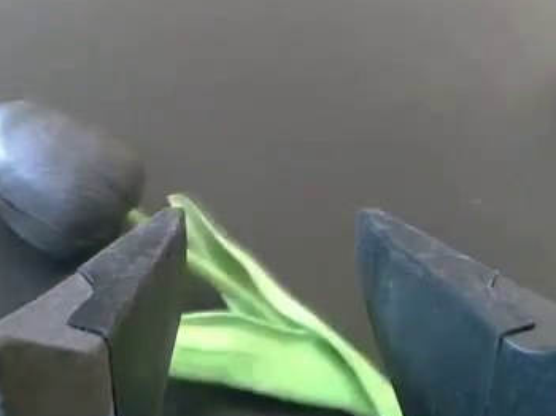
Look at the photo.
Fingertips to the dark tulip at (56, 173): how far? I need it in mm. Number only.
52
